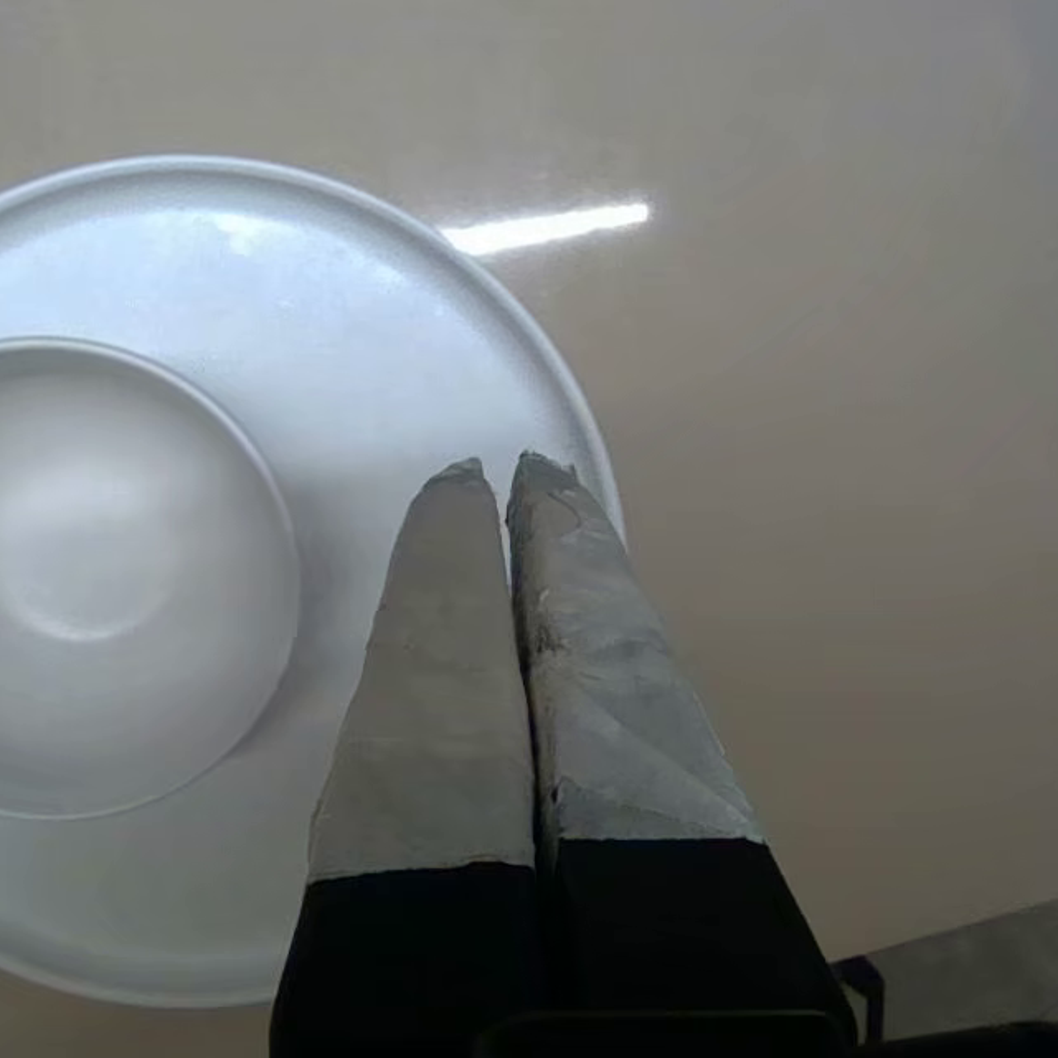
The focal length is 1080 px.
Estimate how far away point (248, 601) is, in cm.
31.4
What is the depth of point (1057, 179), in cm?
35.5
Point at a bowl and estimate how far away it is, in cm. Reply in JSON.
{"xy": [47, 578], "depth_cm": 31.3}
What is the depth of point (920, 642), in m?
0.369
